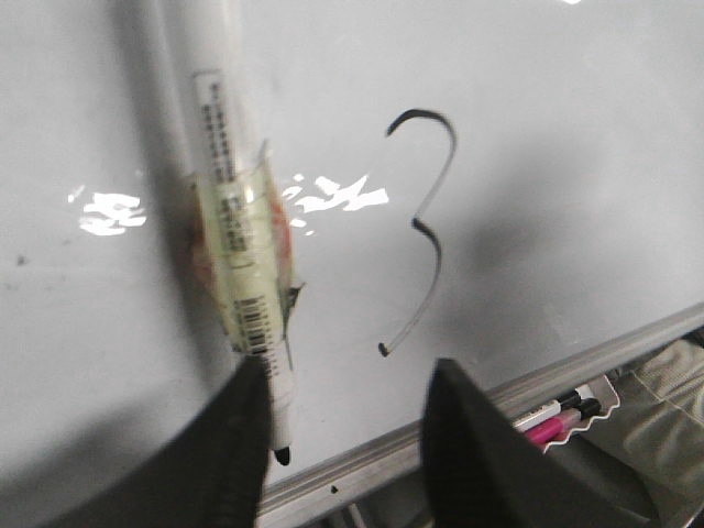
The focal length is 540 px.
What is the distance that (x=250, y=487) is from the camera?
89 mm

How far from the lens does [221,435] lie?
0.265 ft

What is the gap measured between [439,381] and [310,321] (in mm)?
79

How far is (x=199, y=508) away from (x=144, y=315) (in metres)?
0.085

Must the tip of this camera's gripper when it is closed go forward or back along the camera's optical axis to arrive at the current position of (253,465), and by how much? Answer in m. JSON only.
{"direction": "back", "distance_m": 0.026}

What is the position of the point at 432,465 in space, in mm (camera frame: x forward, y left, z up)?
(106, -16, -43)

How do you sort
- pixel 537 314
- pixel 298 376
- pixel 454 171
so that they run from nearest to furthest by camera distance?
pixel 298 376 → pixel 454 171 → pixel 537 314

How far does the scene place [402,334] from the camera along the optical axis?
0.205m

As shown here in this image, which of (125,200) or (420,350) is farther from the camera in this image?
(420,350)

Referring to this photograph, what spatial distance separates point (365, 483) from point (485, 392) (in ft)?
0.264

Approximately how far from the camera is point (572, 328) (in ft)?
0.974

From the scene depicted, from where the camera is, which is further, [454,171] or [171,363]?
[454,171]

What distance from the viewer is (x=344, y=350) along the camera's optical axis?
0.188 m

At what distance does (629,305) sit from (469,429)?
300 millimetres

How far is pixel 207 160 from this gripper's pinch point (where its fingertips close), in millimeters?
61

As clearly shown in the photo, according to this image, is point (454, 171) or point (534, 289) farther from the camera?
point (534, 289)

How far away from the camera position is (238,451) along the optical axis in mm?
79

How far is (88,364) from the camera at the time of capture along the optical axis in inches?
5.24

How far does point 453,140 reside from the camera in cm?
19.9

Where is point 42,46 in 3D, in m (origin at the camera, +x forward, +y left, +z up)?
(0.113, 0.064, 0.040)

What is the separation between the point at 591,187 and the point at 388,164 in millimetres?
142

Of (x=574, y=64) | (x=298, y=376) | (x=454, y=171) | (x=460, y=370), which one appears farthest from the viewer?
(x=574, y=64)

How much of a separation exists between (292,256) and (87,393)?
0.210 ft

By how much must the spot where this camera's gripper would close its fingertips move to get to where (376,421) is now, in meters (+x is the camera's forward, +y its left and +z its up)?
(0.090, -0.010, -0.035)

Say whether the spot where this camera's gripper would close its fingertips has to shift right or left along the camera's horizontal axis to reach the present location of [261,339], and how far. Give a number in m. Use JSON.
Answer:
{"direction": "left", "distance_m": 0.023}

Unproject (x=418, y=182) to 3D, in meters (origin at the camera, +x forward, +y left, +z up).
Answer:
(0.192, -0.023, 0.021)

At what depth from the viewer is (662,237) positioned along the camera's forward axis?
0.354 meters
